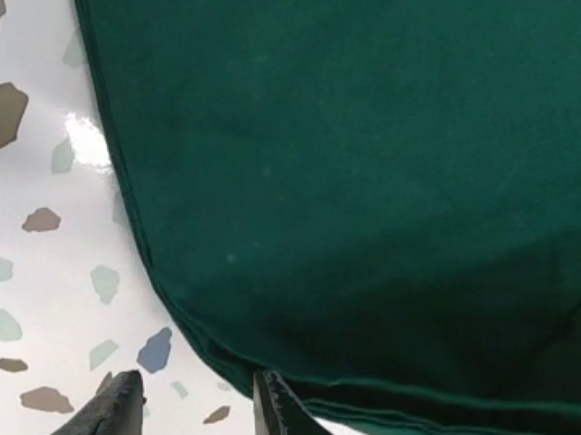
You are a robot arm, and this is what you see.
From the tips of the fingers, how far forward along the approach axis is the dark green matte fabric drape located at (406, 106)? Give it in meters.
0.098 meters along the approach axis.
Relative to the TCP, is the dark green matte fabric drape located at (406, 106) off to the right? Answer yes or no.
Yes.
